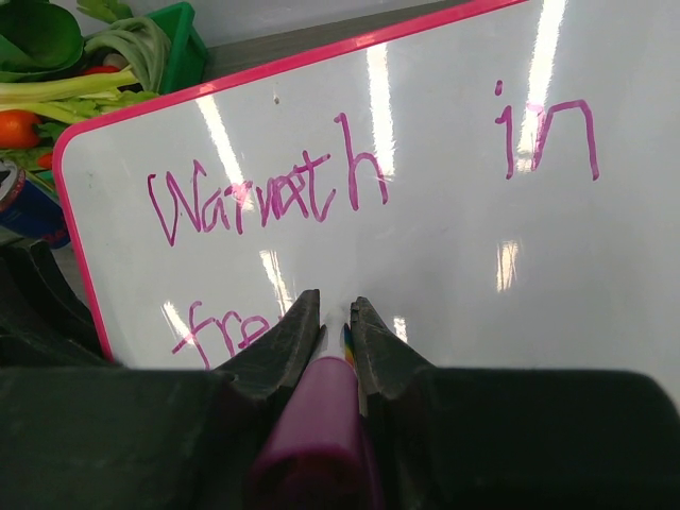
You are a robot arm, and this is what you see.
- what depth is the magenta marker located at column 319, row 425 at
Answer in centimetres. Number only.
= 6.6
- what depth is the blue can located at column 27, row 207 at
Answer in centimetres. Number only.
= 34.3
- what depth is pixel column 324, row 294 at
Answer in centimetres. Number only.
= 20.5
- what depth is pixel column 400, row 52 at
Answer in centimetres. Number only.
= 17.8
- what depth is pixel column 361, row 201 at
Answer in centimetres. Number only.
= 19.4
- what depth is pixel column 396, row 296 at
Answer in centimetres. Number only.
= 19.6
